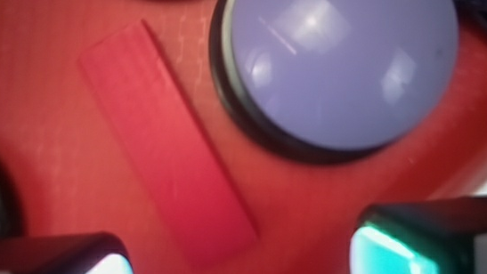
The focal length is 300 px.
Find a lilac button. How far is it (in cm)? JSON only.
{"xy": [344, 36], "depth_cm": 8.3}
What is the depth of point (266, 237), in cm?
12.0
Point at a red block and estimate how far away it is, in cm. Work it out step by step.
Pixel: (166, 143)
Opposite edges: (108, 38), (226, 256)
Apparent span = √((226 − 108)² + (256 − 38)²) = 248 px
Real span ≈ 9.1 cm
Distance = focal length × real span / apparent span = 300 × 9.1 / 248 = 11.0 cm
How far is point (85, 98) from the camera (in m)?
0.118
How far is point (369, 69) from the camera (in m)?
0.084
